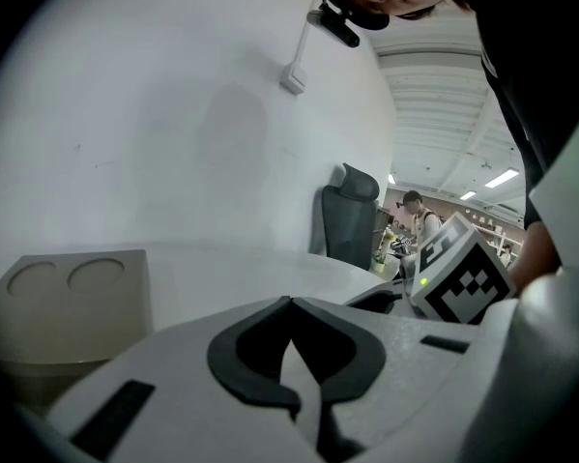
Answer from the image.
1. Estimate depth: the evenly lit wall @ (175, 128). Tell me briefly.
About 0.237 meters from the camera.
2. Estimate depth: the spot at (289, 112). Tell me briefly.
About 0.432 meters from the camera.
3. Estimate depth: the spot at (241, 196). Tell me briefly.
About 0.424 meters from the camera.
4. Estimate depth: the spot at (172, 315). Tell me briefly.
About 0.145 meters from the camera.
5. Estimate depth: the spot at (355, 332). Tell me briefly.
About 0.055 meters from the camera.
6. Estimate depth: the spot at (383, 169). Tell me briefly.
About 1.527 meters from the camera.
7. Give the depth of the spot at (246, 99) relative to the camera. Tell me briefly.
0.318 meters from the camera.
